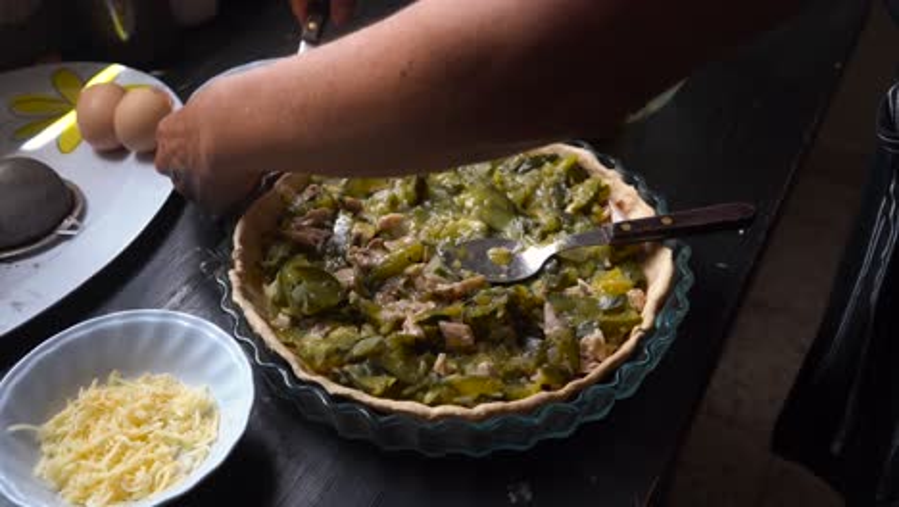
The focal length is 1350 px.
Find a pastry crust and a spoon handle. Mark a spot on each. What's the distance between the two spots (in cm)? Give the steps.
Pastry crust: pixel (260, 306), depth ≈ 83.0 cm
Spoon handle: pixel (669, 225), depth ≈ 82.9 cm
Offset in the image plane ≈ 25.6 cm
Depth offset = 83.0 - 82.9 = 0.1 cm
Distance = √(offset in the image plane² + depth offset²) = √(25.6² + 0.1²) = 25.6 cm
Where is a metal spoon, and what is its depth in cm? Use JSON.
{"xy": [598, 237], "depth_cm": 84.6}
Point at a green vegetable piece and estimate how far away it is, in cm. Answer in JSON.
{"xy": [308, 289], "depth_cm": 81.6}
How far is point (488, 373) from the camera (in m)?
0.779
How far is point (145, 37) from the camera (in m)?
1.077
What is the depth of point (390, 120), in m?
0.696
